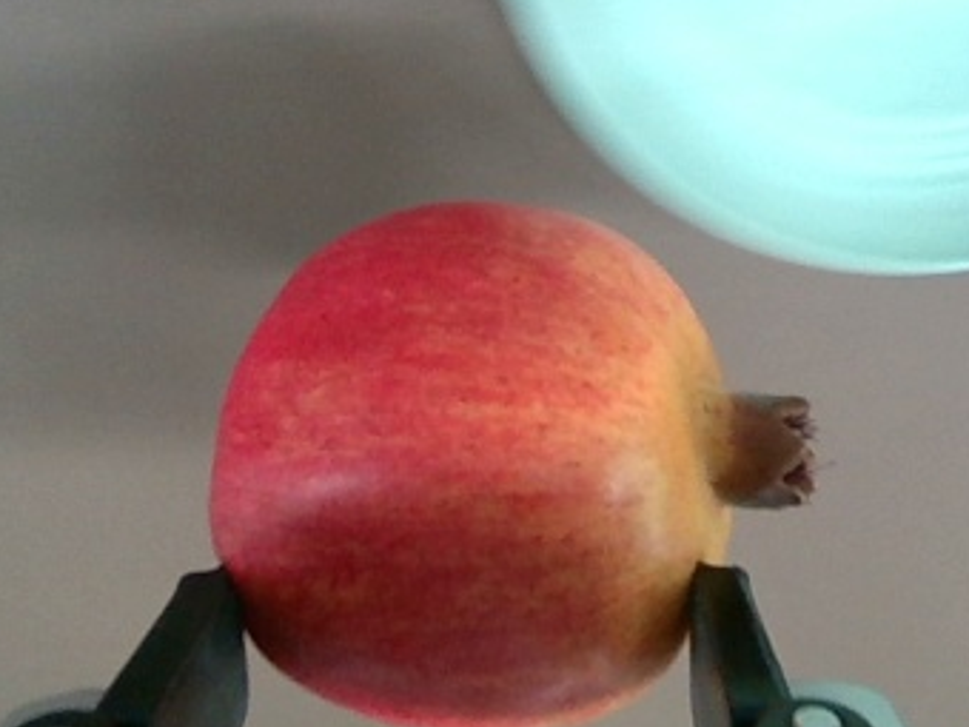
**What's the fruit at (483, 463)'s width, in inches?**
About 2.8 in.

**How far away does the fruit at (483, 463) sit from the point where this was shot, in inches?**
About 5.2 in.

